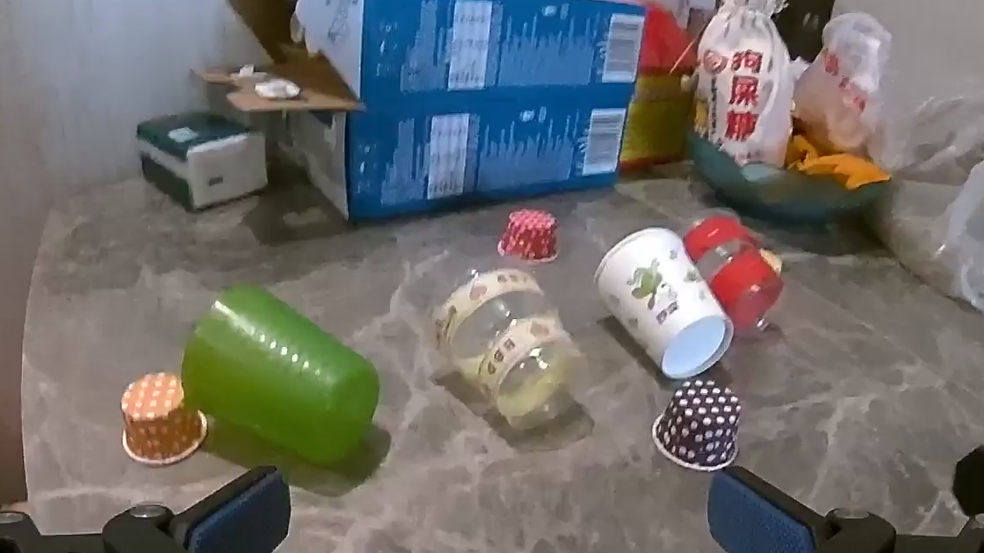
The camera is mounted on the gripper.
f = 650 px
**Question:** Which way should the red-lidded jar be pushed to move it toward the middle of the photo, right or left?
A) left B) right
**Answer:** A) left

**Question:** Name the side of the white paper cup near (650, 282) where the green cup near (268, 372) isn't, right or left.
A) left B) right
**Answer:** B) right

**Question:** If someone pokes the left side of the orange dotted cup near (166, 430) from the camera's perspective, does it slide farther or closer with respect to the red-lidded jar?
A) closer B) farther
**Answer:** A) closer

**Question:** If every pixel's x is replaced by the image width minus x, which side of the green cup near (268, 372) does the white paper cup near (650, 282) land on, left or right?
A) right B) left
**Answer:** B) left

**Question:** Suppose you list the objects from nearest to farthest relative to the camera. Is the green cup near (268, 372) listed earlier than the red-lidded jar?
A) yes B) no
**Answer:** A) yes

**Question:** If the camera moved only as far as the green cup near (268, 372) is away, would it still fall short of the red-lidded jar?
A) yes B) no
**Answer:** A) yes

